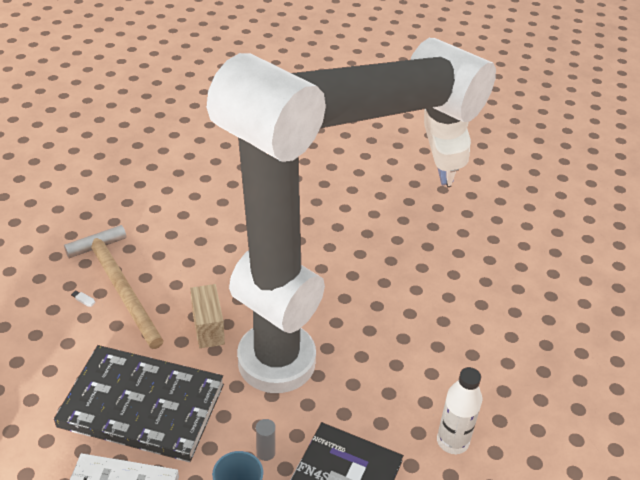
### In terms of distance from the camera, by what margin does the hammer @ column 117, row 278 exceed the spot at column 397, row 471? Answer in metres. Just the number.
0.23

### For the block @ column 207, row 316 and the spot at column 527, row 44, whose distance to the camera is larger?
spot at column 527, row 44

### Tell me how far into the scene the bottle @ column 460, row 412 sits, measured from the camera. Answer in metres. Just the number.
1.17

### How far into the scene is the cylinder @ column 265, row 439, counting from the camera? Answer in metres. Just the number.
1.18

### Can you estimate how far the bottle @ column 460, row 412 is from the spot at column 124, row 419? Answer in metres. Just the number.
0.50

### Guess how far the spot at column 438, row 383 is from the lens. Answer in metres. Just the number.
1.34

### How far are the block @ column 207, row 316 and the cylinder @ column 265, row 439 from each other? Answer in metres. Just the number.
0.25

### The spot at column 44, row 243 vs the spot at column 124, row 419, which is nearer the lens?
spot at column 124, row 419

